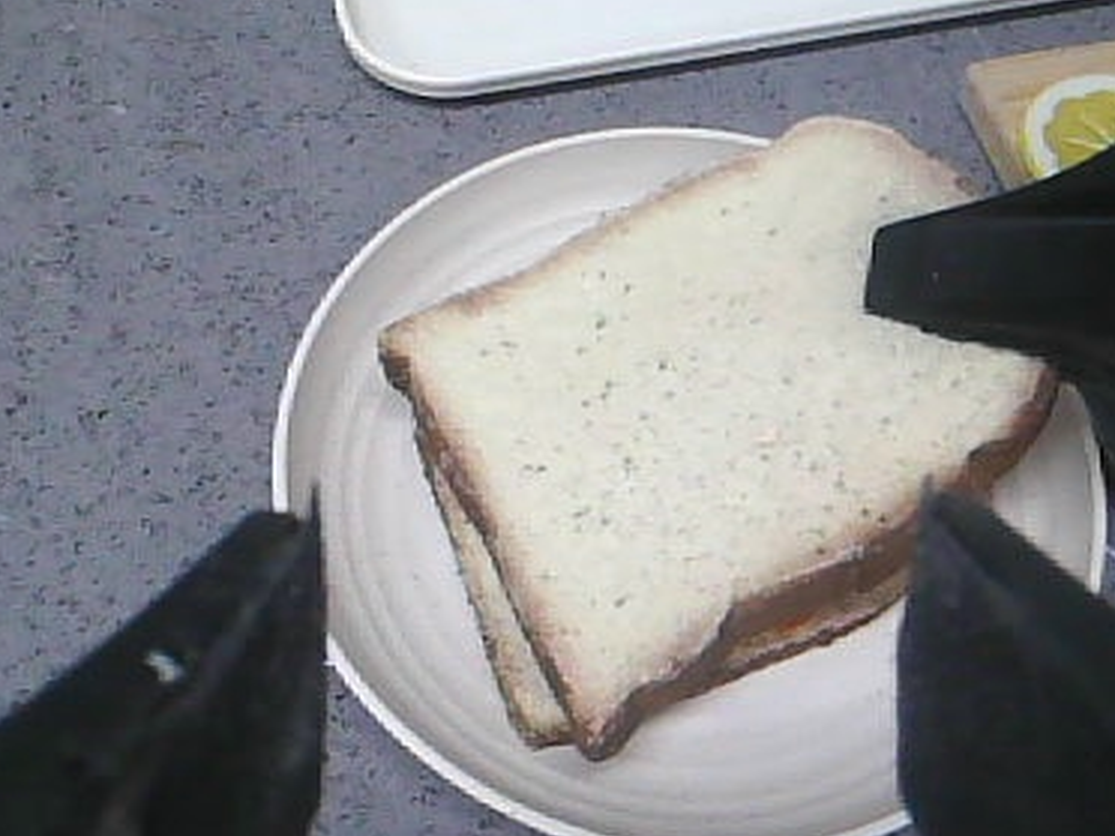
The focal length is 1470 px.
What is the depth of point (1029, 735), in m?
0.092
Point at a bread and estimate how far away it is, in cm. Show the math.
Location: (681, 447)
Endpoints: (620, 213), (830, 637)
Span in the image = √((830 − 620)² + (637 − 213)²) = 473 px
Physical span ≈ 11.2 cm
Depth = focal length × physical span ÷ span in the image = 1470 × 11.2 ÷ 473 = 34.8 cm
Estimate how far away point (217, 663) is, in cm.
8.8
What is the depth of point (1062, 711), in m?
0.088
